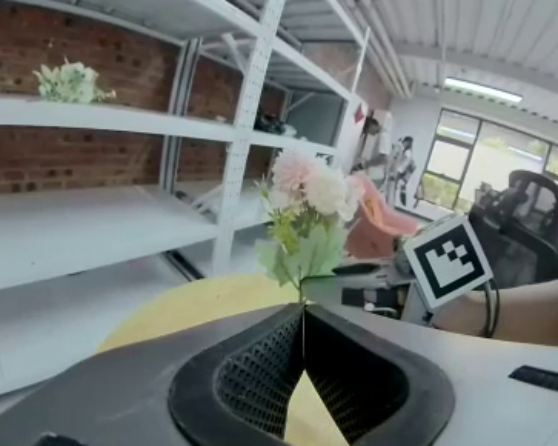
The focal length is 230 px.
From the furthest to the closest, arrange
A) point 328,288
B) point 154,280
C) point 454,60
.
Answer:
point 454,60 > point 154,280 > point 328,288

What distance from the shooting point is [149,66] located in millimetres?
1007

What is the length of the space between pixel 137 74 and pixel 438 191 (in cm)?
566.9

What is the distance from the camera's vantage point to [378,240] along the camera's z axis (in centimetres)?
163.0

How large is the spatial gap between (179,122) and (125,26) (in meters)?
0.74

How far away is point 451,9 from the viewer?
1.49 meters

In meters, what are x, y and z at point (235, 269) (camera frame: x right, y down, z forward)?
(-0.271, 0.298, 1.467)

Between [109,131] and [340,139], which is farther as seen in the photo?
[340,139]

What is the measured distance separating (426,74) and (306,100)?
3.55m

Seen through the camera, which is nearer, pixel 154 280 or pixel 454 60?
pixel 154 280

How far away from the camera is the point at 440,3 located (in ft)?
4.80

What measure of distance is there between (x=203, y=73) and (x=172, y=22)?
0.53m

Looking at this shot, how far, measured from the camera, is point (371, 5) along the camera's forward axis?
155.4 cm

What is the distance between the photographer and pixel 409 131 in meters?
4.53

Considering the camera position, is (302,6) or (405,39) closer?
(302,6)

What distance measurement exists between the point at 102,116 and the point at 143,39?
80.6 centimetres

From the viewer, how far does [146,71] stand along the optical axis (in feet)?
3.31

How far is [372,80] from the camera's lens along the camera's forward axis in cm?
337.7

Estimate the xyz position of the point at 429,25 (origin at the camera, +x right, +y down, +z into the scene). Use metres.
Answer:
(1.870, -2.439, 1.935)

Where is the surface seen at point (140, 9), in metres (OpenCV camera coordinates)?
(-0.554, -0.786, 0.606)

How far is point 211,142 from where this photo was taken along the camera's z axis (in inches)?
61.04

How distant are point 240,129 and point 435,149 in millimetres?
5251

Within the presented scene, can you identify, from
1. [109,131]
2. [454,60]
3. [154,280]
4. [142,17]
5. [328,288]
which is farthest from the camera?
[454,60]
